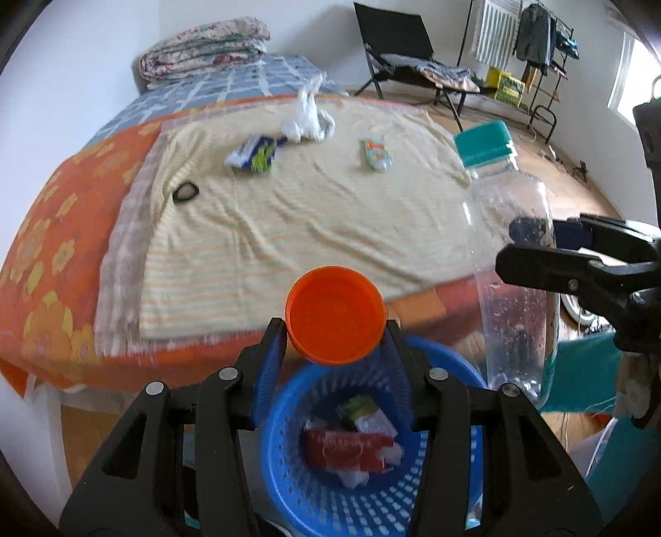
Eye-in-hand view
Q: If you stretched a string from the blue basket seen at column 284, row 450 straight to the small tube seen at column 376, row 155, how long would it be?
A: 0.425 metres
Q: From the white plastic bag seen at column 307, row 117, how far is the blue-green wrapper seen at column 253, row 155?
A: 0.093 metres
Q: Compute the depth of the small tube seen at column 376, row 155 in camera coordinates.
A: 0.366 metres
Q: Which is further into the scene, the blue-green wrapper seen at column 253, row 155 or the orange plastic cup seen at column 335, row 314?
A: The blue-green wrapper
